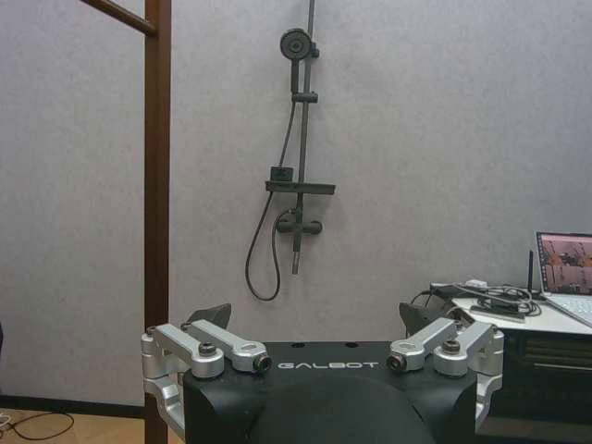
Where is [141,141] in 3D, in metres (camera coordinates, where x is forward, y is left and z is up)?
(1.545, 0.664, 0.367)

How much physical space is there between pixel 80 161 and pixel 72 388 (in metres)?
1.05

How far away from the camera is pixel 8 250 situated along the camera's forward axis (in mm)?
1644

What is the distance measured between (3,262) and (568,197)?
2489 millimetres

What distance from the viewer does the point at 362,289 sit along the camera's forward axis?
157.6 centimetres

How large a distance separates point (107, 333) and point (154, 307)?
3.618 feet

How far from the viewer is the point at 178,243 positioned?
1.60 metres

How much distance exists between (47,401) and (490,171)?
2.25 m

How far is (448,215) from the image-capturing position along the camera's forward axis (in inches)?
60.11

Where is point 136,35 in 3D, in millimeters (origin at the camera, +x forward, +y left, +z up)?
(1501, 671, 797)

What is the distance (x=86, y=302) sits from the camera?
1.65 metres

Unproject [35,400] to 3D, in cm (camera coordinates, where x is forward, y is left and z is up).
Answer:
(170.3, 123.7, -81.6)

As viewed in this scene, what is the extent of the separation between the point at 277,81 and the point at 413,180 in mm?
702

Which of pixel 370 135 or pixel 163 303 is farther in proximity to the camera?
pixel 370 135

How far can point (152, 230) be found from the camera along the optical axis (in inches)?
29.65

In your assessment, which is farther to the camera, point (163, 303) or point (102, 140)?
point (102, 140)

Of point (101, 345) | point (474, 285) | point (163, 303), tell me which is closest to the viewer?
point (163, 303)

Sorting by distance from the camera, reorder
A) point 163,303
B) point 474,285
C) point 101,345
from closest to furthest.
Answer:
1. point 163,303
2. point 474,285
3. point 101,345

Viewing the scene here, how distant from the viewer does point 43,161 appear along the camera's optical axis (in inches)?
62.90

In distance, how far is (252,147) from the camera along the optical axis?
1.54 meters

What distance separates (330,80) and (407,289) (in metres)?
0.94

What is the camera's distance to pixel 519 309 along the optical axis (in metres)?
1.18

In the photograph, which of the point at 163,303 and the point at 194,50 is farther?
the point at 194,50
